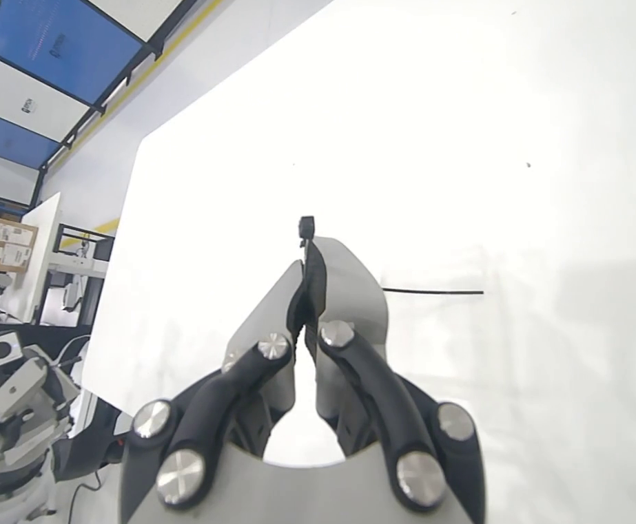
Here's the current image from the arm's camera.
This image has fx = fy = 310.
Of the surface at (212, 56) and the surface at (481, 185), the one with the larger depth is the surface at (212, 56).
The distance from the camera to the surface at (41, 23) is 8 ft.
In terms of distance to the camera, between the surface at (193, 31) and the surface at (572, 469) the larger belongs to the surface at (193, 31).
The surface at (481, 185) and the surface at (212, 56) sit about 8 ft from each other.
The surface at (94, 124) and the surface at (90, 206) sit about 3 ft from each other.
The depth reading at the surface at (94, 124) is 11 ft.
